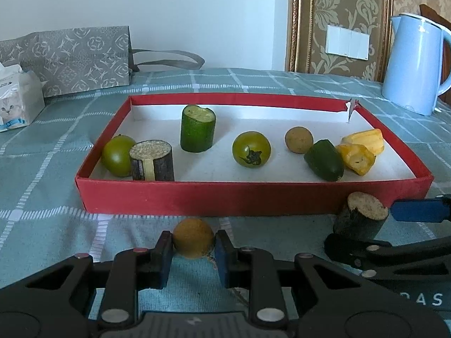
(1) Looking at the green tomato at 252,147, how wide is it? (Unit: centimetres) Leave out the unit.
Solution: 4
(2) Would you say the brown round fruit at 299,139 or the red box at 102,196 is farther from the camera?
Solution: brown round fruit
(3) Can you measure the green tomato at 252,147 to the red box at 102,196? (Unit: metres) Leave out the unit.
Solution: 0.13
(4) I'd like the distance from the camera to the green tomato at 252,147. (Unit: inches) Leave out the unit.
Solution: 9
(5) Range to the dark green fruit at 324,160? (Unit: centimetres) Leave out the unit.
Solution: 22
